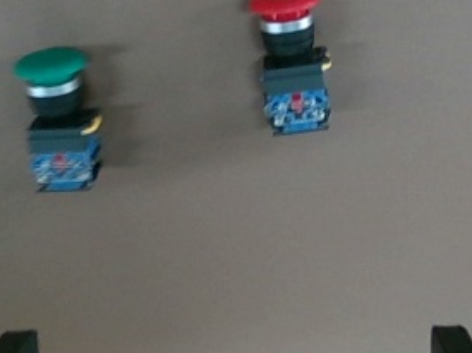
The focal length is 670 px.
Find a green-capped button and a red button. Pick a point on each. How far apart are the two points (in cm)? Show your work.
Green-capped button: pixel (54, 65), depth ≈ 36.7 cm
Red button: pixel (278, 2), depth ≈ 35.8 cm
Difference across the image ≈ 12.9 cm
Depth difference = 36.7 − 35.8 = 0.9 cm
Straight-line distance = √(difference across the image² + depth difference²) = √(12.9² + 0.9²) = 12.9 cm
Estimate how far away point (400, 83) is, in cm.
39.9
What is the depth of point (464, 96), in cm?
40.2
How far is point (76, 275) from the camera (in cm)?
43.9
